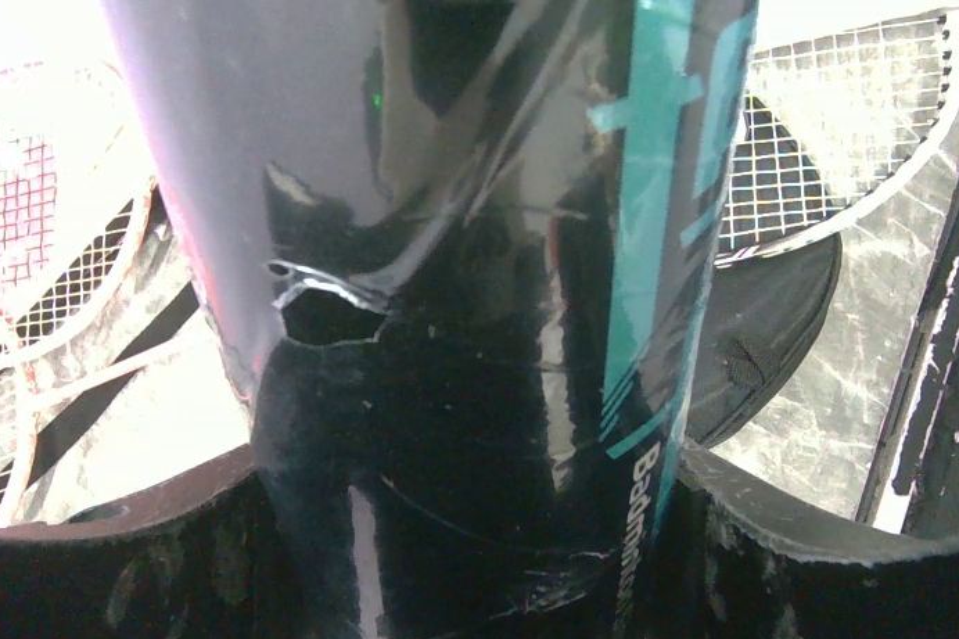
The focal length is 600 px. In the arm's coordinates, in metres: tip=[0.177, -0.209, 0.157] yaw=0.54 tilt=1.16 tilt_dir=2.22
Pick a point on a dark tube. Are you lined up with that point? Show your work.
Dark tube: pixel (455, 277)
Going straight down, the gripper lands at: (489, 406)
Offset right in the image ≈ 0.023 m (measured parallel to the ground, though from here the point appears left of the landing spot)
Offset up in the image ≈ -0.001 m
Image right, in the arm's axes = (cos(yaw), sin(yaw)) = (cos(0.54), sin(0.54)) = (0.858, 0.514)
Image up, in the arm's axes = (-sin(yaw), cos(yaw)) = (-0.514, 0.858)
Move = offset right · image right + offset up · image up = 0.023 · (0.858, 0.514) + (-0.001) · (-0.514, 0.858) = (0.020, 0.011) m
Target = tip + move = (0.177, -0.209) + (0.020, 0.011) = (0.197, -0.198) m
Distance to move = √(0.020² + 0.011²) = 0.023 m
Lined up (within 0.02 m)? 0.023 ≥ 0.02, so no
